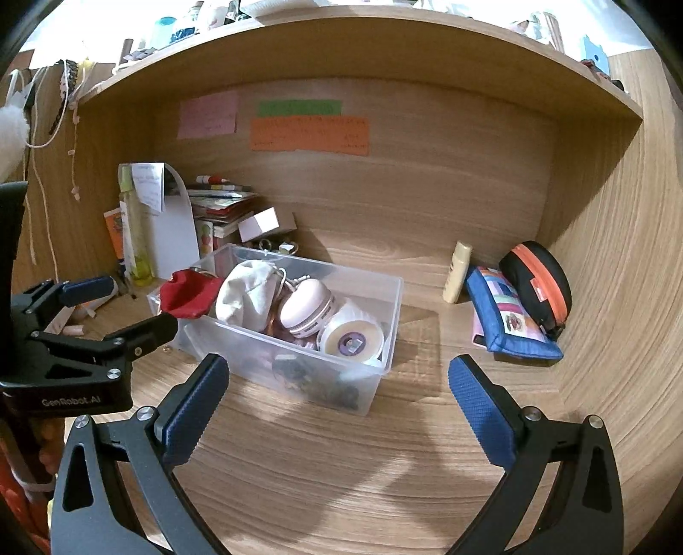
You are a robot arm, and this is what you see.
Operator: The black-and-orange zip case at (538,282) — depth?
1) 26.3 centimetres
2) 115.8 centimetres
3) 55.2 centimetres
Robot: 1
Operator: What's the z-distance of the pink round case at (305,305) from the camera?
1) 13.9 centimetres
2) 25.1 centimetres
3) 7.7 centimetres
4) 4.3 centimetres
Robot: 2
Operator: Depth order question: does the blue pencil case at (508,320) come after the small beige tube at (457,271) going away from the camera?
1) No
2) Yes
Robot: 1
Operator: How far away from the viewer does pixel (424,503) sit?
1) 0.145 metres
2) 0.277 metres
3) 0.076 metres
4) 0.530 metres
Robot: 1
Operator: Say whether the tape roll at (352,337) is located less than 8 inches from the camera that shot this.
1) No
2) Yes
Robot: 1
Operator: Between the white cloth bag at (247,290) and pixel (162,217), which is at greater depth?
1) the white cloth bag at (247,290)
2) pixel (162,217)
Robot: 2
